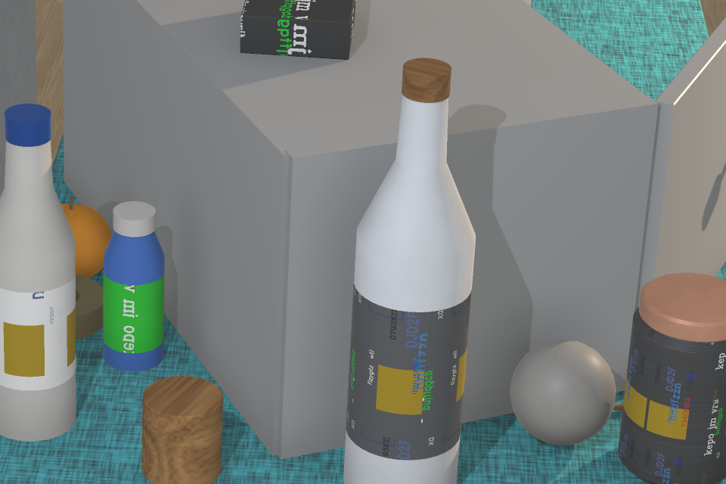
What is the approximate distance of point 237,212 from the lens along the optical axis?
165.7 cm

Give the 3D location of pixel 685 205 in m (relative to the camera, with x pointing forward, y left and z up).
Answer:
(1.769, -0.232, 0.026)

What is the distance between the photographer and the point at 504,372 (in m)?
1.71

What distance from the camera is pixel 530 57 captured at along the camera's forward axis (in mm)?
1727

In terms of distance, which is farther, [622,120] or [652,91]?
[652,91]

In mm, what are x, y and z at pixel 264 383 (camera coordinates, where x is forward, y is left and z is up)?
(1661, 67, -96)

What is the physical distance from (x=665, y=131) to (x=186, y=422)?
0.38 meters

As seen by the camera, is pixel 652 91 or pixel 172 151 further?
pixel 652 91

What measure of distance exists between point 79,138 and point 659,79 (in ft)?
1.94

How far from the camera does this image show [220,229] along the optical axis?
1694 millimetres

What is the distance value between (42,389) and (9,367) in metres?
0.03

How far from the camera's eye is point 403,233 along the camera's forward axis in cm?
153.0

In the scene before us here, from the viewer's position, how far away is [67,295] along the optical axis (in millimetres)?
1635

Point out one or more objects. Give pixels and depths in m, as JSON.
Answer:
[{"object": "ball", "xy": [563, 392], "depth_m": 1.654}]

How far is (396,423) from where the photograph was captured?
5.198ft

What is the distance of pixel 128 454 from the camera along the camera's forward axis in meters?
1.66

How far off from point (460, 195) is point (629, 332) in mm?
195
